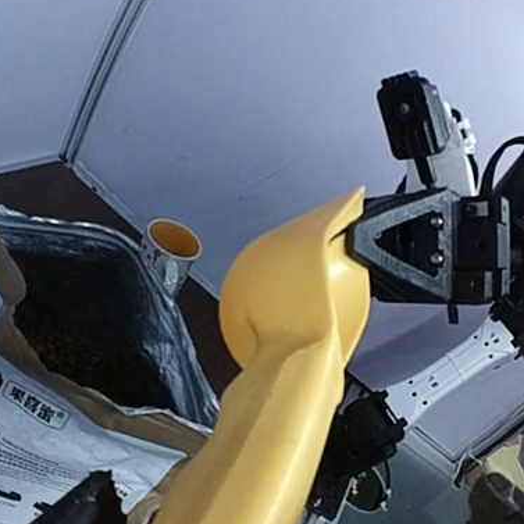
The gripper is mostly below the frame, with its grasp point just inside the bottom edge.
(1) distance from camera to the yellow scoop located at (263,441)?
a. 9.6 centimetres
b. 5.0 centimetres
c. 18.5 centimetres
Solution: a
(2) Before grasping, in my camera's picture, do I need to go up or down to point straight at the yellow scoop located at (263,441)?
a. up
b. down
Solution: a
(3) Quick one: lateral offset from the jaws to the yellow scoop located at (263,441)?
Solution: left by 0.8 centimetres
